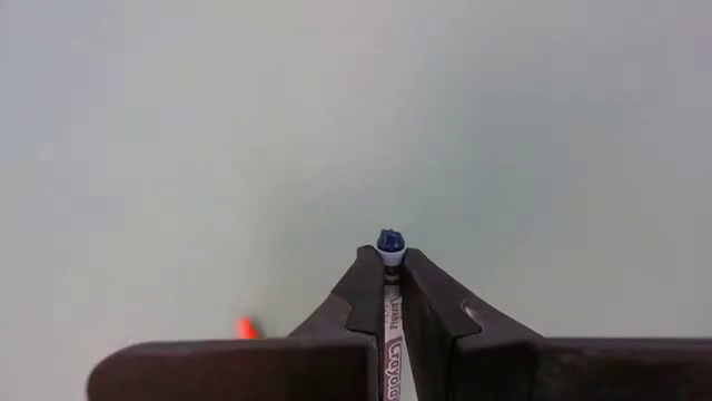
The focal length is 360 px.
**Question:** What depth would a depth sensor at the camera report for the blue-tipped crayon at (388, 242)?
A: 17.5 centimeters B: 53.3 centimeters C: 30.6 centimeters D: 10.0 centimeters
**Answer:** D

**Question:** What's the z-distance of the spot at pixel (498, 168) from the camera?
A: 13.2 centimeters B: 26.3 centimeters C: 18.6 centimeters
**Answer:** A

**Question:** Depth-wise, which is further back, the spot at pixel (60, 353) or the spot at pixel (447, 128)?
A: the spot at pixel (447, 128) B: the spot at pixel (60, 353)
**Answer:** B

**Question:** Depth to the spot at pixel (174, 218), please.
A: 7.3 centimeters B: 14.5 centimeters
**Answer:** B

